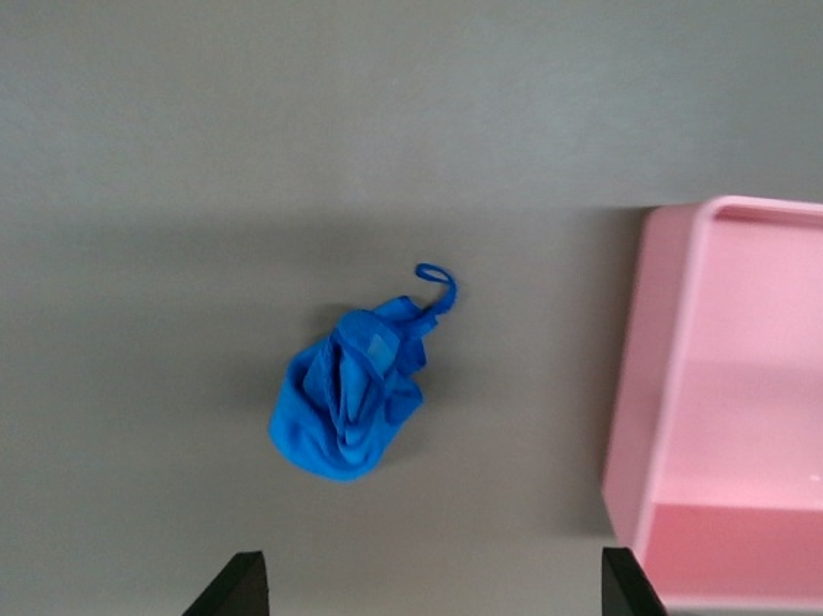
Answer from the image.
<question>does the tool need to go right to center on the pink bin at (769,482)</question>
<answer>Yes</answer>
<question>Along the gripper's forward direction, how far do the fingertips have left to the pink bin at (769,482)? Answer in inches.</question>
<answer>Around 10.3 in to go.</answer>
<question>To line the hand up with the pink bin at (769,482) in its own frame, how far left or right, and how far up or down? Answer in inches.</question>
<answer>Move the gripper 9.5 in right and 2.8 in down.</answer>
